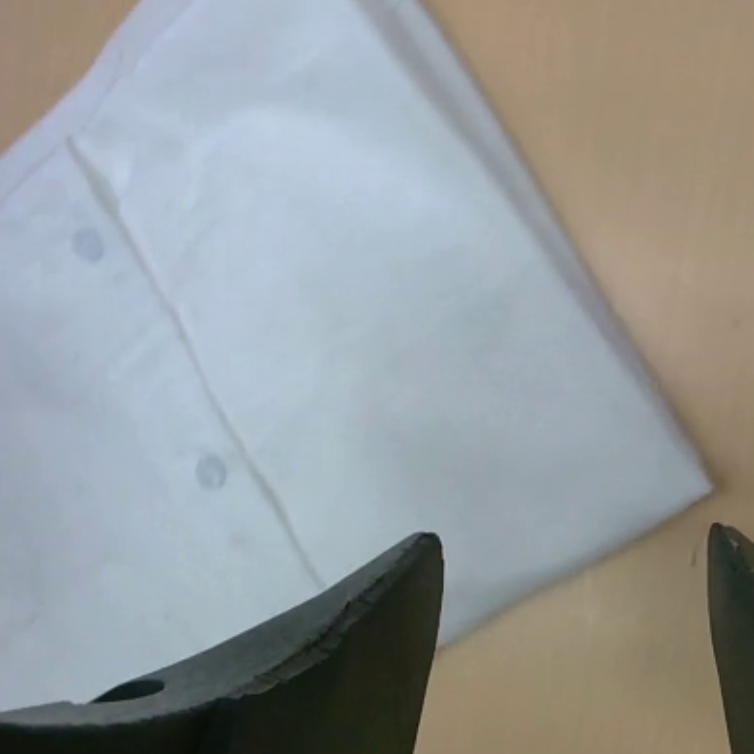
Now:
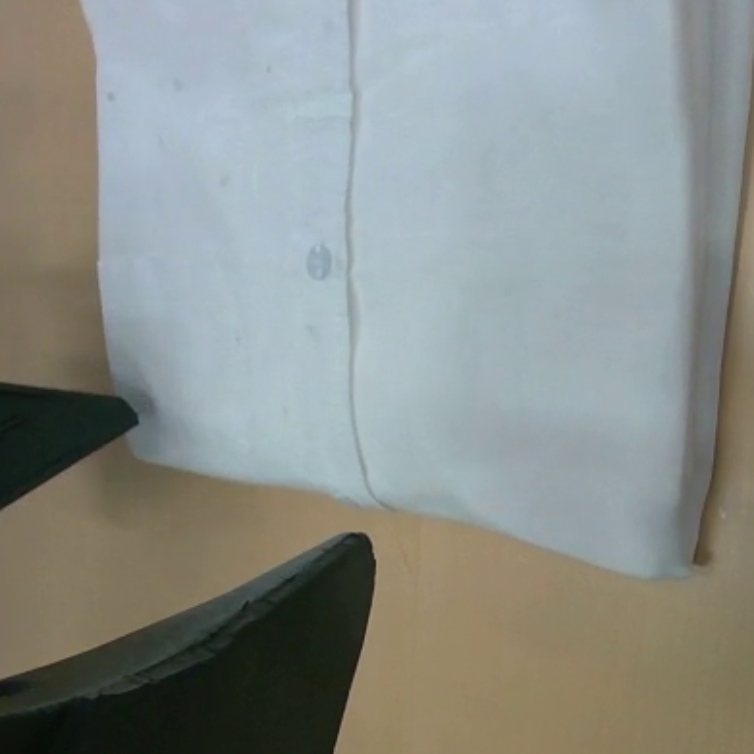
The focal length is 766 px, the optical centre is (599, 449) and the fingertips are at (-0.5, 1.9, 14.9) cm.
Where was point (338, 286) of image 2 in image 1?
[242, 478]
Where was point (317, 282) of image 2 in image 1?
[218, 490]
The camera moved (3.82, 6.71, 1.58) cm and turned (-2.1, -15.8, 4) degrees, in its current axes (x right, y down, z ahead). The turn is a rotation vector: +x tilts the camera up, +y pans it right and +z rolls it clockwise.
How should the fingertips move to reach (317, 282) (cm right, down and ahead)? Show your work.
Match in image 1: (218, 490)
Lens distortion: small
Without the rotation = (218, 490) rotated by (2.1, 15.8, -4) degrees = (458, 476)
Parallax in y = 476 - 282 = 194 px
Pixels from centre = 476 - 449 = 27 px
Depth = (focal length × move down - pixels from centre × move ahead) / parallax = (766 × 6.71 - 27 × 1.58) / 194 = (5139.86 - 42.66) / 194 = 5097.2 / 194 = 26.3 cm
Right of the camera = (x - centre x) × depth / focal length = (317 - 599) × 26.3 / 766 = -9.7 cm
Down from the camera = (y - centre y) × depth / focal length = (282 - 449) × 26.3 / 766 = -5.7 cm
Offset = (right, down, depth) - fingertips = (-9.7, -5.7, 26.3) - (-0.5, 1.9, 14.9) = (-9.2, -7.6, 11.4) cm
Between the fingers? no
